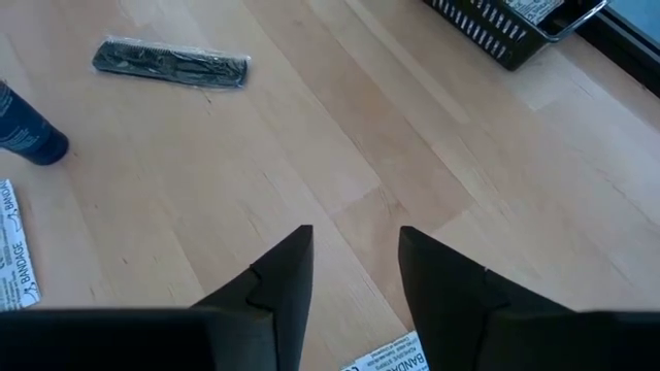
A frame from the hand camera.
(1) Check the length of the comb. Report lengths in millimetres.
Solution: 127 millimeters.
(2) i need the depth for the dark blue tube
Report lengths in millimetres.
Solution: 218 millimeters.
